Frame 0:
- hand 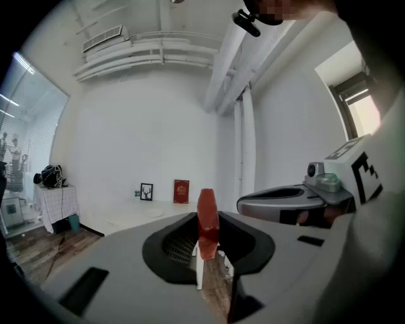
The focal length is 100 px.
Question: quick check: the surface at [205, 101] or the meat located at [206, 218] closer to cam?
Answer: The meat located at [206, 218].

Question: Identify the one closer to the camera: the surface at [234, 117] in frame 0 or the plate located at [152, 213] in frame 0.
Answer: The nearer one is the plate located at [152, 213] in frame 0.

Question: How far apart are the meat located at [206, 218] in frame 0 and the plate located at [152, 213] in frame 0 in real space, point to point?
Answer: Best guess: 80.9 cm.

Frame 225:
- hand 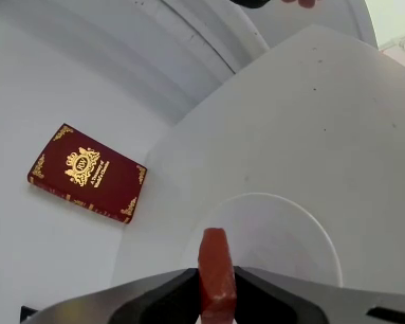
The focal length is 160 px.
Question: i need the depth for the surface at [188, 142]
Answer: Looks like 34.0 cm.

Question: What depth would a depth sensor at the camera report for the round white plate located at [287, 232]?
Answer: 10.5 cm.

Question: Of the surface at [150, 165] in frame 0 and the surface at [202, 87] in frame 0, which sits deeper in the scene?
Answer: It would be the surface at [202, 87] in frame 0.

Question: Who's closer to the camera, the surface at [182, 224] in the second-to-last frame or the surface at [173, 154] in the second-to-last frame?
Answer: Should be the surface at [182, 224] in the second-to-last frame.

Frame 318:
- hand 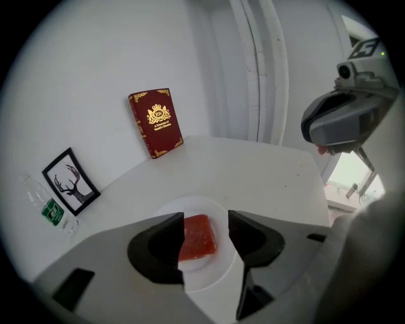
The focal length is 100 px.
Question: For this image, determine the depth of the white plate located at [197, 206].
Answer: It's roughly 16.8 cm from the lens.

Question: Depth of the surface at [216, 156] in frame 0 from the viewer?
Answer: The surface at [216, 156] in frame 0 sits about 121.1 cm away.

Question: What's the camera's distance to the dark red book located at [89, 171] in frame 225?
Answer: Close to 35.5 cm.

